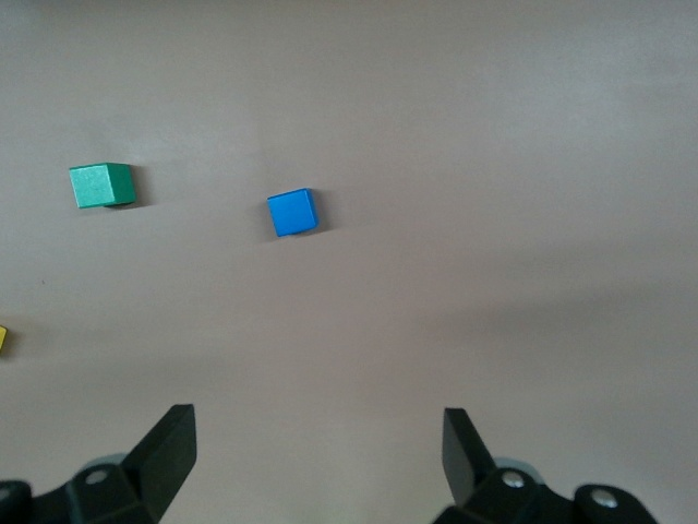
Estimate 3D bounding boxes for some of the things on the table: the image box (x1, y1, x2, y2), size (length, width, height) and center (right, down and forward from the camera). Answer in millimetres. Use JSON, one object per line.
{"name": "green cube", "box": [70, 163, 136, 209], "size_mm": [58, 50, 52], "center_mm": [-305, -97, 536]}

